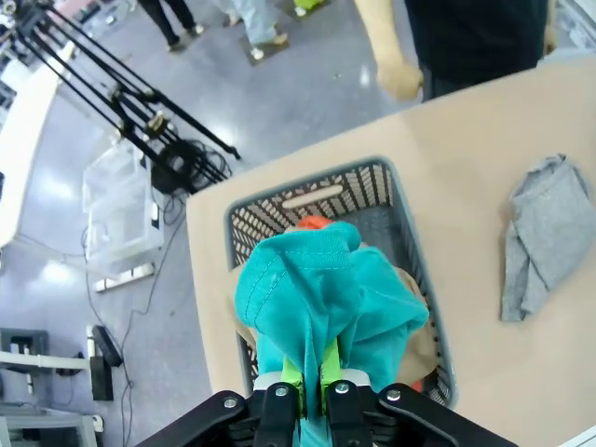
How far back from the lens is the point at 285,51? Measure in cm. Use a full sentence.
The point at 285,51 appears at a camera distance of 187.0 cm.

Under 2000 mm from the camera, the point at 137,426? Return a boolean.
True

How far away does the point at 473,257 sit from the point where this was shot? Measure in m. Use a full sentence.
The point at 473,257 is at a depth of 0.432 m.

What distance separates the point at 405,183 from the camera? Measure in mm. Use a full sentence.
The distance between the lens and the point at 405,183 is 494 mm.

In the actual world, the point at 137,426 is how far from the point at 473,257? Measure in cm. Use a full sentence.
From the point at 137,426 to the point at 473,257 it is 179.9 cm.

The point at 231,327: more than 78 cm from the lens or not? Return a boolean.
False

